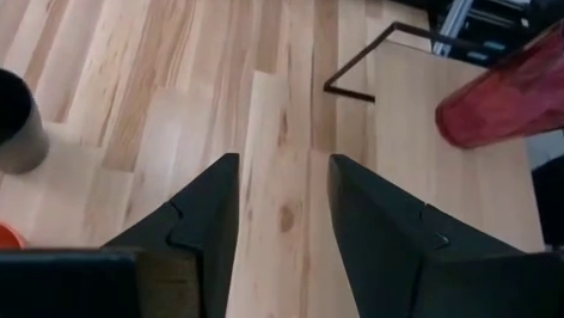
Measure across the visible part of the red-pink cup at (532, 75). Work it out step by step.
Actual span ≈ 8.0 cm
Opposite edges: (526, 44), (545, 132)
Span in pixels = √((545 − 526)² + (132 − 44)²) = 90 px
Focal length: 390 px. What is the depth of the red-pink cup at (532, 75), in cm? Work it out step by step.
Distance from the camera = focal length × actual span ÷ span in pixels = 390 × 8.0 ÷ 90 = 34.7 cm
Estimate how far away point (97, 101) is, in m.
0.48
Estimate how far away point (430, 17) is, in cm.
71.3
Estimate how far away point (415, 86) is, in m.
0.44
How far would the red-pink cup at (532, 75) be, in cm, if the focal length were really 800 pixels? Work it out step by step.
Distance from the camera = focal length × actual span ÷ span in pixels = 800 × 8.0 ÷ 90 = 71.1 cm
